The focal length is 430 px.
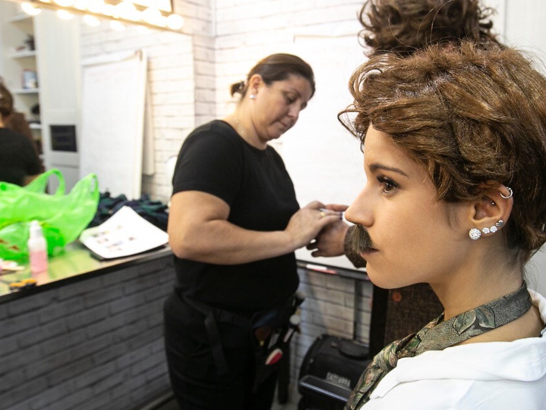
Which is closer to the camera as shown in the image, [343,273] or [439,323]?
[439,323]

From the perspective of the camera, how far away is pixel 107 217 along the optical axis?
8.31 ft

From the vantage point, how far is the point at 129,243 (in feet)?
7.43

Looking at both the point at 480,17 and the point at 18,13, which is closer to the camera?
the point at 480,17

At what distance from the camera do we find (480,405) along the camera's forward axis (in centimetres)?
55

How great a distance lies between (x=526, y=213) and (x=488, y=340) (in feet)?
0.66

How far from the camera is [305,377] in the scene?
213 cm

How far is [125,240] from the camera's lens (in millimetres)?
2280

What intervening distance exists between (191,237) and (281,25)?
1.80 metres

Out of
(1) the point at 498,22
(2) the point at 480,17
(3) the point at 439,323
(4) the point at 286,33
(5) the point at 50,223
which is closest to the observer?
(3) the point at 439,323

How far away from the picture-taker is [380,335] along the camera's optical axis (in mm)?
1357

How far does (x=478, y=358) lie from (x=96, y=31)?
2.59 metres

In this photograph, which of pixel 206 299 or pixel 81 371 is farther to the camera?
pixel 81 371

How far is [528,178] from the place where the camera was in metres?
0.59

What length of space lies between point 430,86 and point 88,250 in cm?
198

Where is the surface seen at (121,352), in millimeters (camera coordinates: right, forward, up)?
(-846, 2649, -848)

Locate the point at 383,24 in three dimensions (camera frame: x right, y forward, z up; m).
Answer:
(0.30, 1.12, 0.48)

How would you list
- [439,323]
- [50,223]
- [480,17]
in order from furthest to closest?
[50,223] → [480,17] → [439,323]

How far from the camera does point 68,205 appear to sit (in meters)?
2.20

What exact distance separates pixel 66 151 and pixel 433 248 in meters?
2.21

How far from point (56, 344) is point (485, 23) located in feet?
7.84

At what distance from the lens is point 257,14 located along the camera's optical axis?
274cm

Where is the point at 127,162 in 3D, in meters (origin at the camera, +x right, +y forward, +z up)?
(-0.86, 2.77, 0.26)
